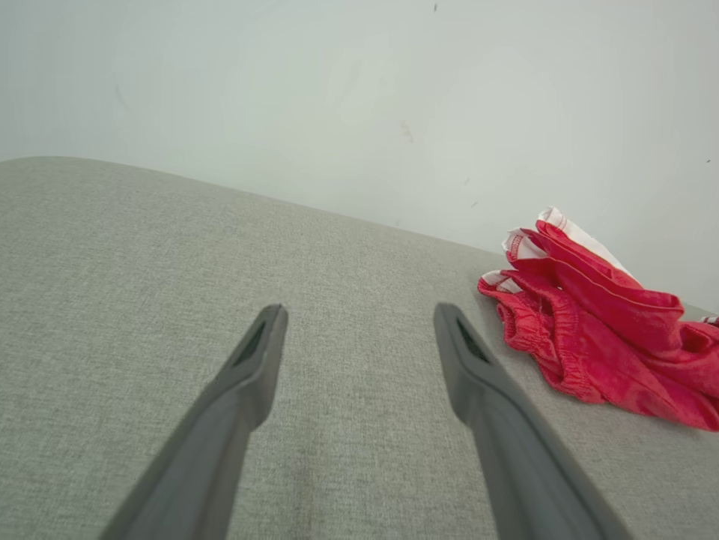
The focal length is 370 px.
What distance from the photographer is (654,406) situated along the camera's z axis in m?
0.245

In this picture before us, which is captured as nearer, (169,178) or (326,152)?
(169,178)

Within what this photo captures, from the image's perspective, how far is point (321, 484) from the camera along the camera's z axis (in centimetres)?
15.9

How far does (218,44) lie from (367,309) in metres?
0.460

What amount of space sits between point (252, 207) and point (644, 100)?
25.39 inches

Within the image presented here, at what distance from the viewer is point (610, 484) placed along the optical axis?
0.204m

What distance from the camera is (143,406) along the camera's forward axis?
164 millimetres

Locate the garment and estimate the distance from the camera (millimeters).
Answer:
(606,331), 256 millimeters

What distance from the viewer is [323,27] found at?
50.6cm

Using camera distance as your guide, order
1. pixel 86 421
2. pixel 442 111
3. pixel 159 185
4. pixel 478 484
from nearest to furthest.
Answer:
pixel 86 421, pixel 478 484, pixel 159 185, pixel 442 111

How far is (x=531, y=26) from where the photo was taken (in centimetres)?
52.8

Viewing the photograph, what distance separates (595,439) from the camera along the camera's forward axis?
0.747 feet

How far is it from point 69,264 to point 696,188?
3.108ft

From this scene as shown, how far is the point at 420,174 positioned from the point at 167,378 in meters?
0.532

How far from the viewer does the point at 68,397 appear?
0.518 ft

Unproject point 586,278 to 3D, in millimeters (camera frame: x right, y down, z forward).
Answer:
(163, 6, 262)

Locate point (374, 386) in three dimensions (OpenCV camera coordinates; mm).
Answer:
(9, 68, 210)

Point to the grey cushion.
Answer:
(60, 300)

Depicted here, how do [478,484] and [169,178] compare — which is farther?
[169,178]
